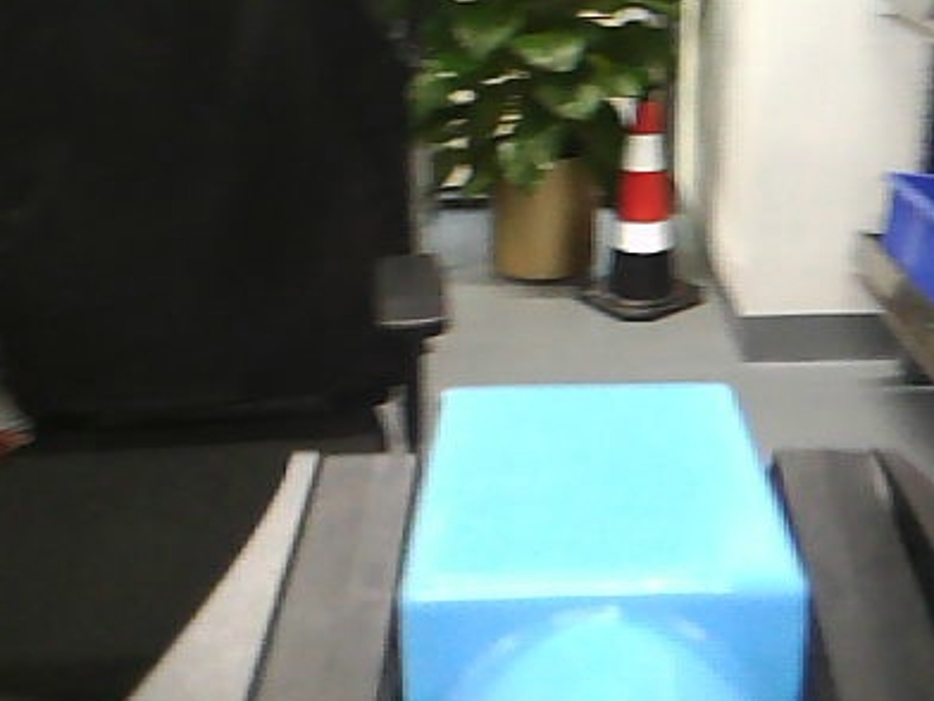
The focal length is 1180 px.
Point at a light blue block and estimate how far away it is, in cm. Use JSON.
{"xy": [604, 590], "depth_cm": 8.5}
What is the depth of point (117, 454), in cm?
139.6
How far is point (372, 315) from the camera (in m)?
1.535
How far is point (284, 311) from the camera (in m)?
1.510
